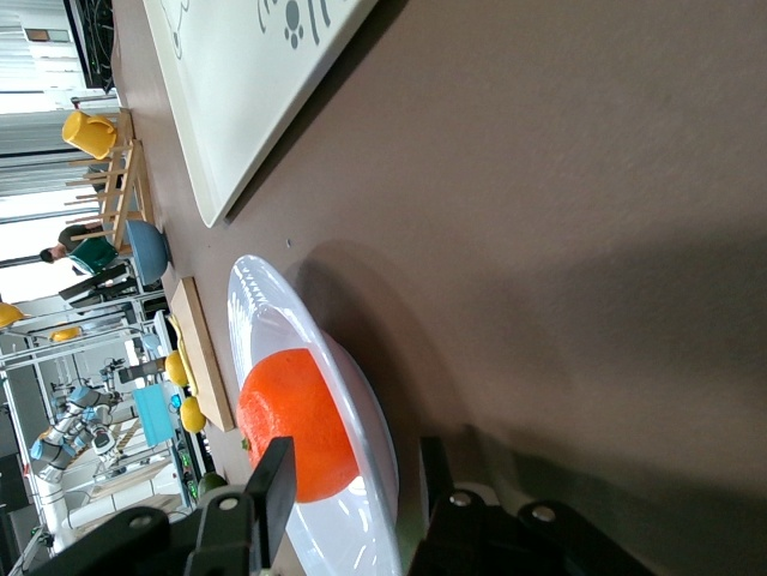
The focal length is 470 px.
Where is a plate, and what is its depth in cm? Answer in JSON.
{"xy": [342, 534], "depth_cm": 27.9}
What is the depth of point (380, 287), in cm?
20.3
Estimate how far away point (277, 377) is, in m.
0.22
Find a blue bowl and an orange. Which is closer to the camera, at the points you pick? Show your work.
Blue bowl: at (148, 240), depth ≈ 90.5 cm
Orange: at (285, 401), depth ≈ 20.5 cm
Depths: 20.5 < 90.5
Answer: orange
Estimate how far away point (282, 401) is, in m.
0.20
